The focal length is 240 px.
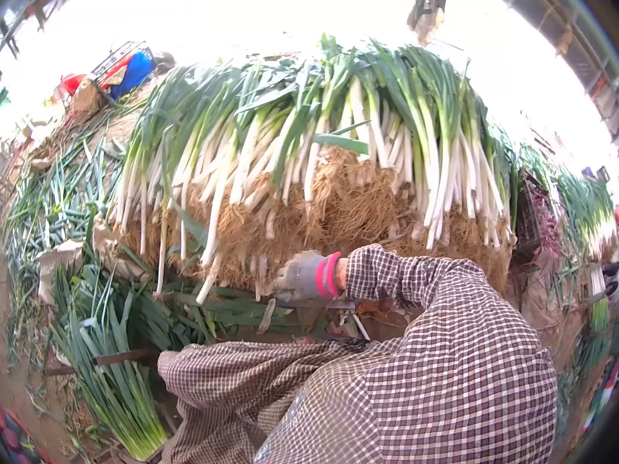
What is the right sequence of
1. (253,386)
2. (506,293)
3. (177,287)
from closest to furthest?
1. (253,386)
2. (177,287)
3. (506,293)

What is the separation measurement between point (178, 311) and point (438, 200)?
0.928 meters

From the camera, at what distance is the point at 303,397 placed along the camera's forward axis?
0.252 m

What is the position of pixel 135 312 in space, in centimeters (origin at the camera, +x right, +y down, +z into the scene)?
(-69.3, 32.6, 72.7)

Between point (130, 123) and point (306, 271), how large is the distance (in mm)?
1565

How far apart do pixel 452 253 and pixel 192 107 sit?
0.981 metres

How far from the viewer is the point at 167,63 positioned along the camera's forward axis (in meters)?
1.290

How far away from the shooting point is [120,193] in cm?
60.9

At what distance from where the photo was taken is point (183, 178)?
2.057 feet

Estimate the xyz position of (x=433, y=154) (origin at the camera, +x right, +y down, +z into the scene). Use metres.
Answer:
(0.360, -0.221, 0.596)

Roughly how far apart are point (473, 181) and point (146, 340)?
1.277 metres

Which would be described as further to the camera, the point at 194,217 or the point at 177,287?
the point at 177,287

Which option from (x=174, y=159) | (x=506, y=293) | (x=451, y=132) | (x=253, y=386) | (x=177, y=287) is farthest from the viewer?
(x=506, y=293)

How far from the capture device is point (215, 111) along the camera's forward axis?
67.5cm

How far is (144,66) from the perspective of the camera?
1.164 metres

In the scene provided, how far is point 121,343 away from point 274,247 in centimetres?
59.7

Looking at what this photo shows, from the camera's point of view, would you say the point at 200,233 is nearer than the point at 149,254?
Yes

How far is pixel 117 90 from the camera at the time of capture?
1.100 metres

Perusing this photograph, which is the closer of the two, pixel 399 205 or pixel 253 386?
pixel 253 386

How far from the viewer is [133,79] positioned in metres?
1.140

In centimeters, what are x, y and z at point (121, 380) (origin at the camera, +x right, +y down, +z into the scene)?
(-58.0, 46.9, 45.5)

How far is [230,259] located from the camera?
0.616 meters

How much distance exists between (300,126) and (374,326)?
0.739m
